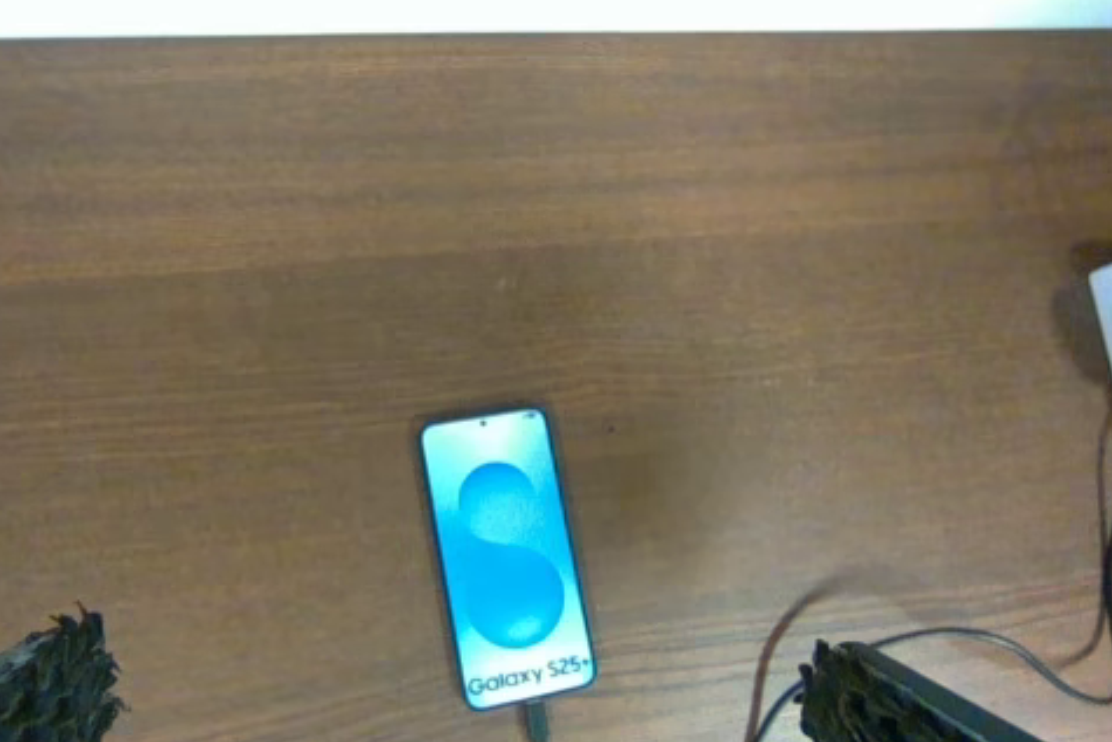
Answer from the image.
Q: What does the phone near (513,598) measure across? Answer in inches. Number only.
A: 2.9
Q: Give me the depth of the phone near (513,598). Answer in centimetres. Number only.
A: 41.9
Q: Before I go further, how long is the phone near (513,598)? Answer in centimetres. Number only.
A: 15.7
